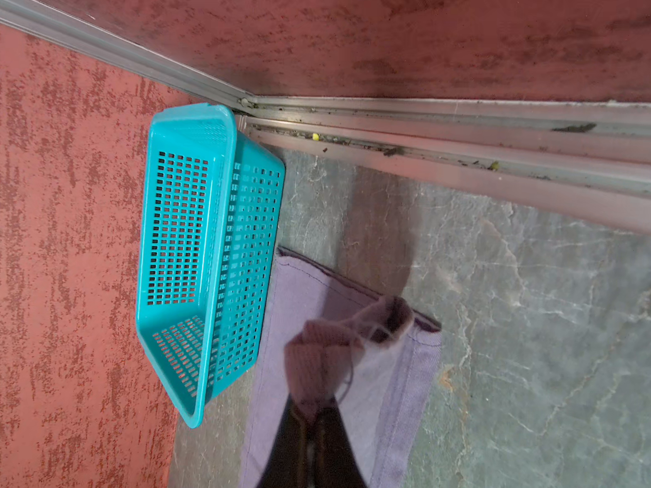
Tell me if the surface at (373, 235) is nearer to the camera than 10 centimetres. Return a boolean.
False
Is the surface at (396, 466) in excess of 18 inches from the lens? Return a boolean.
False
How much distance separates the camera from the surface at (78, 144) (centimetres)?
Approximately 36.7 centimetres
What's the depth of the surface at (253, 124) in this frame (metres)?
Approximately 0.456 metres
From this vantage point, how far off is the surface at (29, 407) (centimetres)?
Approximately 42.2 centimetres
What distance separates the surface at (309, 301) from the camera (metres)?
Approximately 0.340 metres
